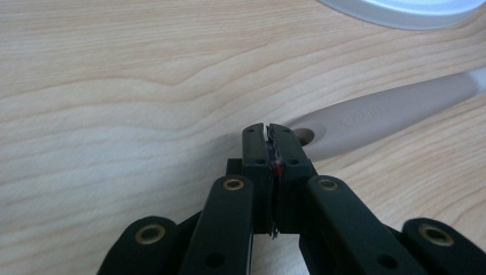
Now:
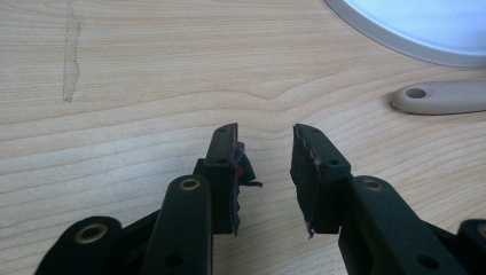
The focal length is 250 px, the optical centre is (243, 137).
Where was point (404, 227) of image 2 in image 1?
on the gripper
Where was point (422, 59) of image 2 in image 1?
[374, 21]
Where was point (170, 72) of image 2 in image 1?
[33, 56]
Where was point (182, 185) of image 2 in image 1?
on the gripper
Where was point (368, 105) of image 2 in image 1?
[305, 85]
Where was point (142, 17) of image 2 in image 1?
out of view
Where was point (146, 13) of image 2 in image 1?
out of view
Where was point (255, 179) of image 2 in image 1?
moved
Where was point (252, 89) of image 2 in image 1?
[151, 73]
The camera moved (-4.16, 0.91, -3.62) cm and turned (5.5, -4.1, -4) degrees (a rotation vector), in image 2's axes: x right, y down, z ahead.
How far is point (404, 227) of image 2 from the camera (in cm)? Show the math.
In image 1: it moves with the camera, so can't triangulate
Estimated depth ~ 5.6 cm
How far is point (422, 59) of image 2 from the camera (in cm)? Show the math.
In image 1: (374, 21)
Lens distortion: small
Without the rotation = (374, 21) rotated by (-5.5, 4.1, 4) degrees = (399, 55)
Disparity in x = 399 - 422 = -23 px
Pixels from centre = 399 - 243 = 156 px
Depth = (focal length * move right - pixels from centre * move ahead) / disparity = (250 * (-4.16) - 156 * (-3.62)) / (-23) = (-1040 - (-564.72)) / (-23) = -475.28 / (-23) = 20.7 cm
